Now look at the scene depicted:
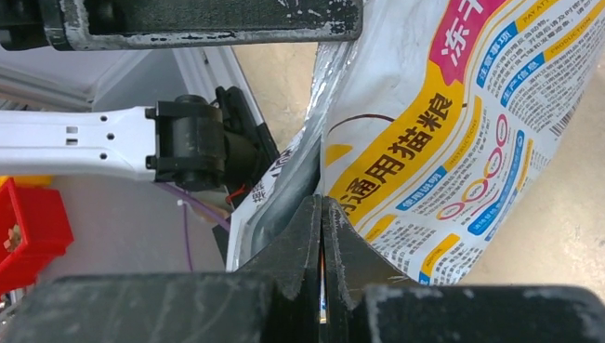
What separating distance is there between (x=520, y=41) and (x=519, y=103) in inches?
1.51

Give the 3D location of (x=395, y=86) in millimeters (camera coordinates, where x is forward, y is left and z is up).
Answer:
(146, -34, 31)

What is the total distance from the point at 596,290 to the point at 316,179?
0.998 ft

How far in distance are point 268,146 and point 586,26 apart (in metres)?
0.365

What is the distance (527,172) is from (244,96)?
372mm

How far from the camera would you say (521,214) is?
0.354m

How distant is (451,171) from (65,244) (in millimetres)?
664

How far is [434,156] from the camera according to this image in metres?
0.183

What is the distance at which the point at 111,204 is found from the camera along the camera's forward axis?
640mm

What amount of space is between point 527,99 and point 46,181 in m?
0.750

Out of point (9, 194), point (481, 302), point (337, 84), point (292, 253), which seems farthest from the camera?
point (9, 194)

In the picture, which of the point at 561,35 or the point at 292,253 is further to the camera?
the point at 561,35

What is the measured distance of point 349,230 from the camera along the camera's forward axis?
108mm

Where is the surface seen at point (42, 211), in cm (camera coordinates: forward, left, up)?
(65.9, 41.0, -6.2)

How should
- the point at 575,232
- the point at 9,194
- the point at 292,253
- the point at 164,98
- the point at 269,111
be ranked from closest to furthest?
the point at 292,253, the point at 575,232, the point at 269,111, the point at 164,98, the point at 9,194

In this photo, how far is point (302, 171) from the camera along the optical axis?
0.150 m

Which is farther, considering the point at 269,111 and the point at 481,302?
the point at 269,111

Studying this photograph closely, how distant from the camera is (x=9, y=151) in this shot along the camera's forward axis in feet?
1.087

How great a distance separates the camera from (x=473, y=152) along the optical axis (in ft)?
0.653

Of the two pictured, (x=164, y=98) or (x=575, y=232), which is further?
(x=164, y=98)

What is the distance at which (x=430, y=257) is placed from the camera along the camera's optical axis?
0.245m

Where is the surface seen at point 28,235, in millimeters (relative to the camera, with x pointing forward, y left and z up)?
(613, 400, -93)

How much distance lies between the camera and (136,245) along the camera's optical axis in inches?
23.65
